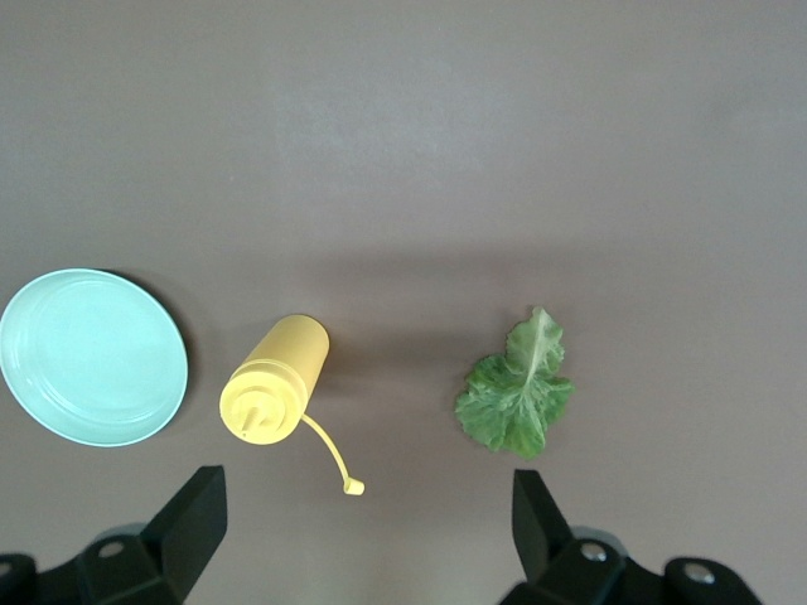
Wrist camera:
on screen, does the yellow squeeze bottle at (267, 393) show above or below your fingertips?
above
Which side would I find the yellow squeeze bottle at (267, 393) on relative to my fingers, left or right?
left
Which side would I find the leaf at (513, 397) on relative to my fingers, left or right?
right
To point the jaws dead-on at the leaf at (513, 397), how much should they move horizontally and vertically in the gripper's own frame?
12.9 cm to the right and 8.2 cm down
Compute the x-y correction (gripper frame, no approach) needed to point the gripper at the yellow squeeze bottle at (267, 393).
9.0 cm to the left and 2.9 cm down
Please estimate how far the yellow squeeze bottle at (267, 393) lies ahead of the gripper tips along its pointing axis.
19.5 cm
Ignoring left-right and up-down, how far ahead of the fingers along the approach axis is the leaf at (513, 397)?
35.2 cm
